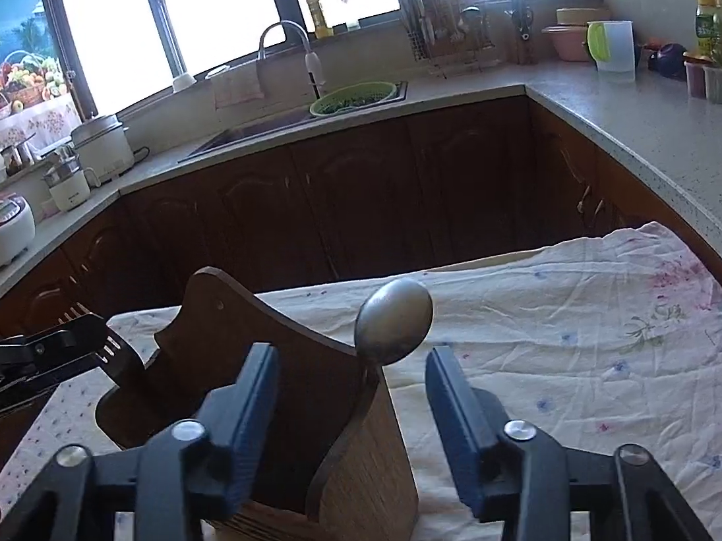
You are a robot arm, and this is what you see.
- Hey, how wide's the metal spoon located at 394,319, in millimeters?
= 39
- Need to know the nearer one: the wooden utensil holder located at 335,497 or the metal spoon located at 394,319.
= wooden utensil holder
